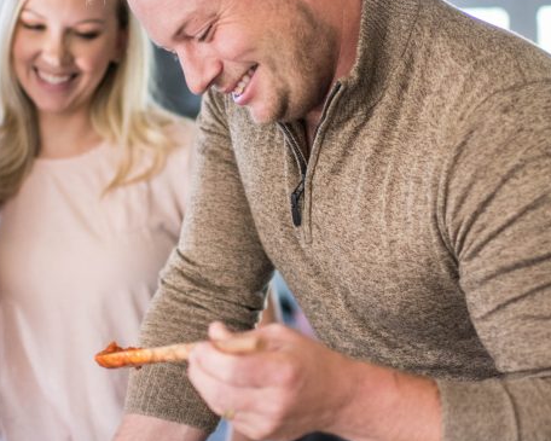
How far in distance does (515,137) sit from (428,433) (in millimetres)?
306

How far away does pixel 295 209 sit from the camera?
155 cm

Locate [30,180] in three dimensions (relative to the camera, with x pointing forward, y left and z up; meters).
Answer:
(2.25, 0.42, 0.07)

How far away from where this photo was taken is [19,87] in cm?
226

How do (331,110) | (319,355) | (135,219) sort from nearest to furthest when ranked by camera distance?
1. (319,355)
2. (331,110)
3. (135,219)

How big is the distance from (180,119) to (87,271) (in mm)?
371

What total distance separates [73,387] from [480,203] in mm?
1020

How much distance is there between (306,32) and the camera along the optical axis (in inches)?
56.6

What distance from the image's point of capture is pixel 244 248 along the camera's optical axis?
1695mm

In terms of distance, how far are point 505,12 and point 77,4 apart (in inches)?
238

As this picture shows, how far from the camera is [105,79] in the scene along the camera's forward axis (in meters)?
2.31

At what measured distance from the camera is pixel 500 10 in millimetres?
7934

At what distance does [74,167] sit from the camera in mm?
2254

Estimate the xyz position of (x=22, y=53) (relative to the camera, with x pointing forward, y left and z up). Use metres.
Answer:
(2.23, 0.44, 0.29)

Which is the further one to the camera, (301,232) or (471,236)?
(301,232)

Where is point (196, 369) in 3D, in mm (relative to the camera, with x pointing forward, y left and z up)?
(1171, 71, -133)

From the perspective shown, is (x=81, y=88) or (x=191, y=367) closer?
(x=191, y=367)

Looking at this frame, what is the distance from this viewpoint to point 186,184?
7.35ft

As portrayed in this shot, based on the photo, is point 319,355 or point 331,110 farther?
point 331,110

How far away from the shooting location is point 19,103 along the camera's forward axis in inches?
89.0

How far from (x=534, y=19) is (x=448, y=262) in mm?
6741

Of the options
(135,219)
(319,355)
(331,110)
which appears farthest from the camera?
(135,219)

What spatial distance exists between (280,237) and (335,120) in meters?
0.20
